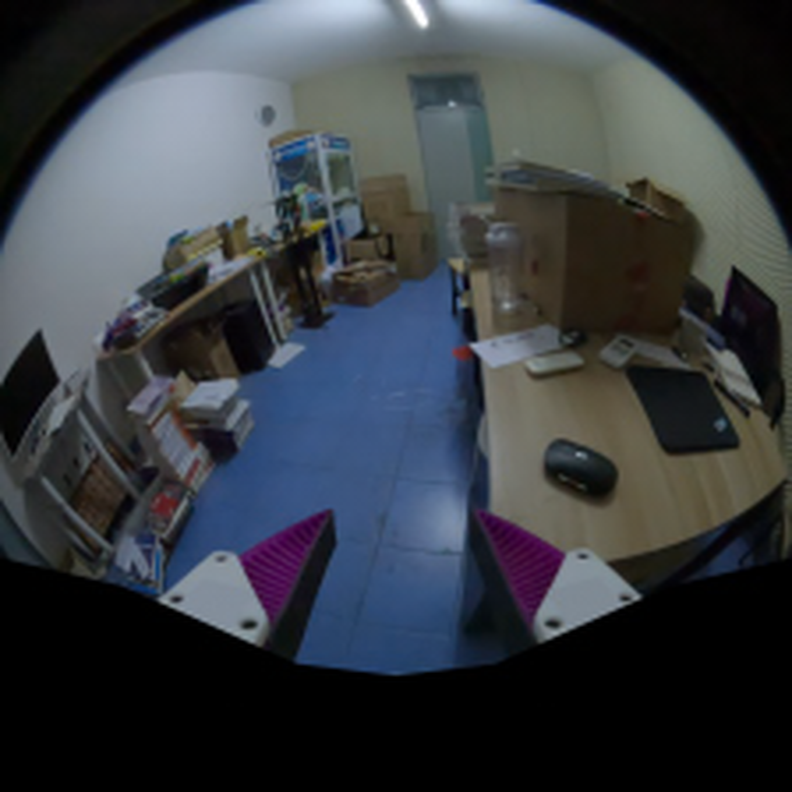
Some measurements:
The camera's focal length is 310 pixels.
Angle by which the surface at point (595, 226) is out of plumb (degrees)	1
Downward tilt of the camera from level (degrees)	39
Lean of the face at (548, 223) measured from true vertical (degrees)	2
